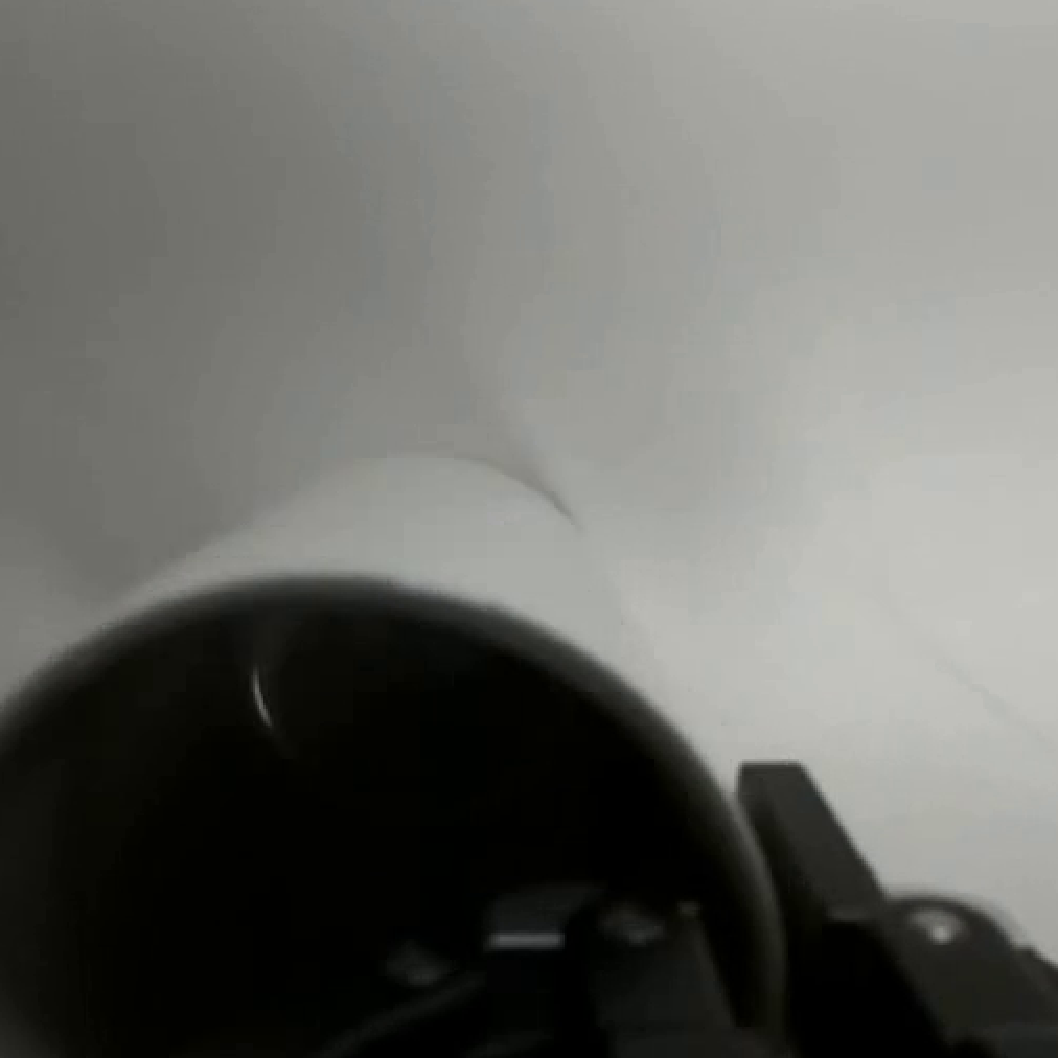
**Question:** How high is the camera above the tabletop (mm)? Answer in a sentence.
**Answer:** The camera is at 255 millimetres.

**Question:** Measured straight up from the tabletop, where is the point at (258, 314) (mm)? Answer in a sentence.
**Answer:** Its height is 0 millimetres.

